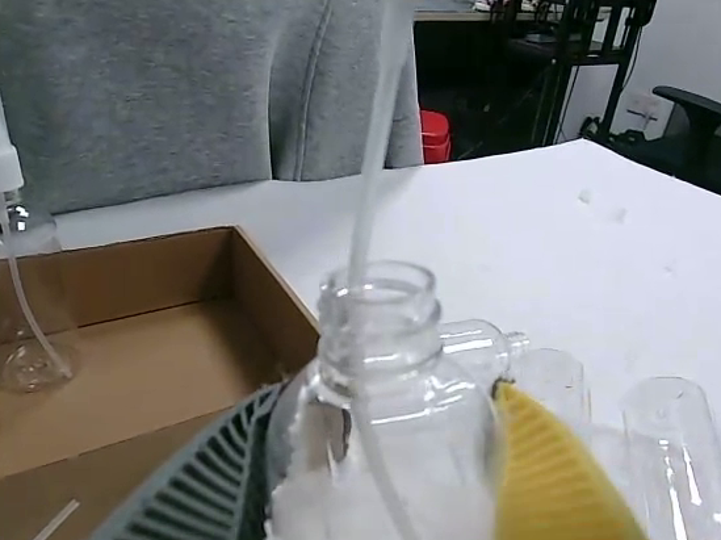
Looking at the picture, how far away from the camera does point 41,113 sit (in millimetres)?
436

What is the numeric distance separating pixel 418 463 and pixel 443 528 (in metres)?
0.011

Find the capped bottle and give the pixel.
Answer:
(1, 275)

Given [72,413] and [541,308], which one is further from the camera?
[541,308]

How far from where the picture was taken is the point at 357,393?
98 mm

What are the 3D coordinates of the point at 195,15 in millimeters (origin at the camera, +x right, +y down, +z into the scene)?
(-129, -198, 464)

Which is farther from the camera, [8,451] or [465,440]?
[8,451]

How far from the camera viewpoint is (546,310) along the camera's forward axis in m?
0.413

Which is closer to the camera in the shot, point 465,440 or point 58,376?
point 465,440

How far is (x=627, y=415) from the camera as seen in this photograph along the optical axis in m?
0.329

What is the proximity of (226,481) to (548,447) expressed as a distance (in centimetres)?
5.1

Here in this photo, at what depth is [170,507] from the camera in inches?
3.36

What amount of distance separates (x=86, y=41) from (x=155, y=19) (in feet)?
0.177

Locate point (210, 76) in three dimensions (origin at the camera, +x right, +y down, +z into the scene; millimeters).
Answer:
(-125, -161, 495)

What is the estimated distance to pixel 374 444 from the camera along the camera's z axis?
3.86 inches

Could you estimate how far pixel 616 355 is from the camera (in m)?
0.378

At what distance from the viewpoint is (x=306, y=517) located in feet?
0.324

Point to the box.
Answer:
[110, 354]

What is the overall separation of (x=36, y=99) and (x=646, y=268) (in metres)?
0.474
